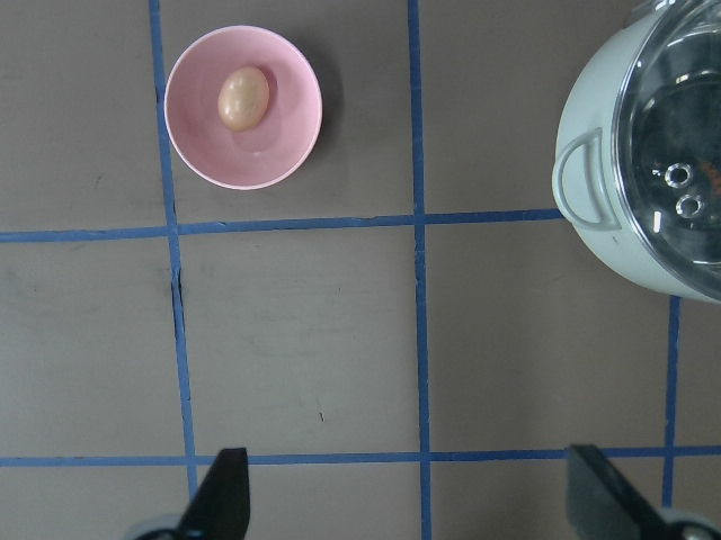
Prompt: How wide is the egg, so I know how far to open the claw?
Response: 1.8 inches.

